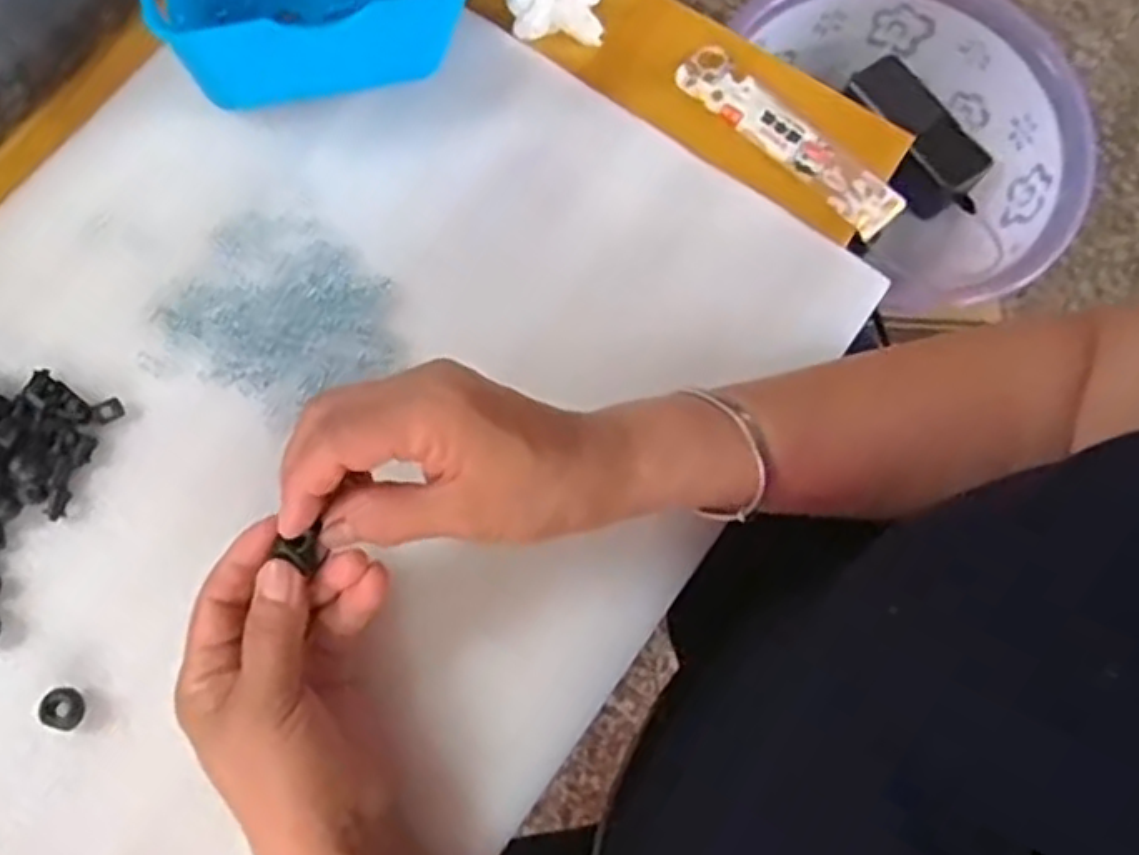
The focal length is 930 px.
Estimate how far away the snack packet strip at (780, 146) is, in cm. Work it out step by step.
Opposite edges: (689, 56), (890, 224)
Real size ≈ 13.6 cm
Size in pixels = √((890 − 689)² + (224 − 56)²) = 262 px
Distance = focal length × real size / size in pixels = 930 × 13.6 / 262 = 48.3 cm
